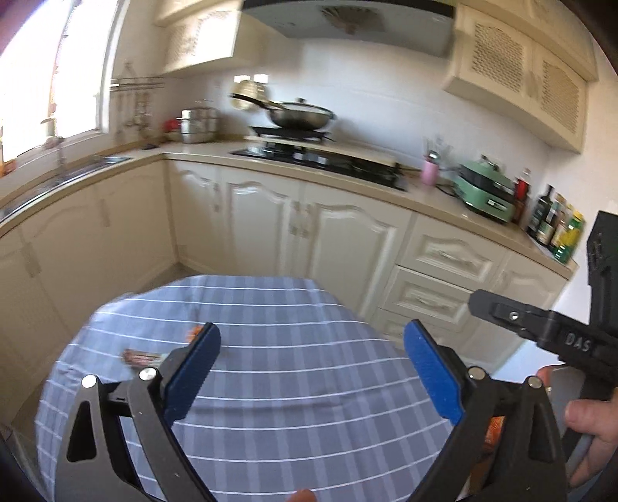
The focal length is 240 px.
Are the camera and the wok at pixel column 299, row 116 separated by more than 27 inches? Yep
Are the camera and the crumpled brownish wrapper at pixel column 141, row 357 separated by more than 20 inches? Nope
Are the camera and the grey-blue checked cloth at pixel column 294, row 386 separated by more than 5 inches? Yep
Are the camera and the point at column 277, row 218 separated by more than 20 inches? Yep
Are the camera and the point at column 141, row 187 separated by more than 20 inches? Yep
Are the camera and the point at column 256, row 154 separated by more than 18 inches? Yep
